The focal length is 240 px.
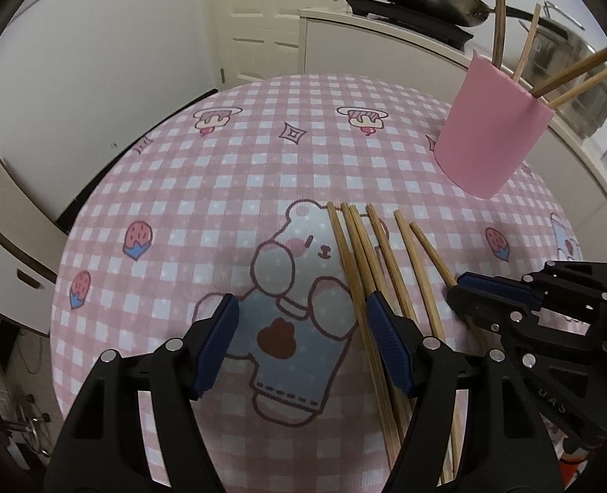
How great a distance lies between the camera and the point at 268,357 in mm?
114

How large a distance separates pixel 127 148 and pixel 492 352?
1.626 metres

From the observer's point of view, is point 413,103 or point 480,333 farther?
point 413,103

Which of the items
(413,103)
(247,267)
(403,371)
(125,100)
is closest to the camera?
(403,371)

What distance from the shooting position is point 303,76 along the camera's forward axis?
0.259 m

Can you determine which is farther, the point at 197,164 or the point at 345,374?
the point at 197,164

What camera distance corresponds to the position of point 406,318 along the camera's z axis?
9.1 centimetres

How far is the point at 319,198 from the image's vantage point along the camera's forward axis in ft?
0.532

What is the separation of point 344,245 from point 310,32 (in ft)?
1.635

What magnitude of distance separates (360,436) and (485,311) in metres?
0.093

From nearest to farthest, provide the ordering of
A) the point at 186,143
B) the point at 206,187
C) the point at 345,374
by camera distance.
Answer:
the point at 345,374 → the point at 206,187 → the point at 186,143

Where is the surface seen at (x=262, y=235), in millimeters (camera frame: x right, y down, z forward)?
(-25, -7, 147)

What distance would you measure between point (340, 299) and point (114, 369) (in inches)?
4.45

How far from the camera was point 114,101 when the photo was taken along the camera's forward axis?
82.0 centimetres

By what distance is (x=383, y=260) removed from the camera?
142 millimetres

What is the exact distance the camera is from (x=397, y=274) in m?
0.134

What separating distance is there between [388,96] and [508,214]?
192mm

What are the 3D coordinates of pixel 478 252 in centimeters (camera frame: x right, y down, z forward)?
(12.9, 0.6, 14.6)

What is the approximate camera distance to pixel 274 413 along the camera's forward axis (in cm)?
10.0

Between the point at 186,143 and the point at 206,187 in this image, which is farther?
the point at 186,143

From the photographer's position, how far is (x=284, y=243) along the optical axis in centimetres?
14.5

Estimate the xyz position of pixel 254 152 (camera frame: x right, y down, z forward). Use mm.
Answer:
(-39, -76, 183)

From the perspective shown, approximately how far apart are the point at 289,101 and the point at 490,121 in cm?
19.3
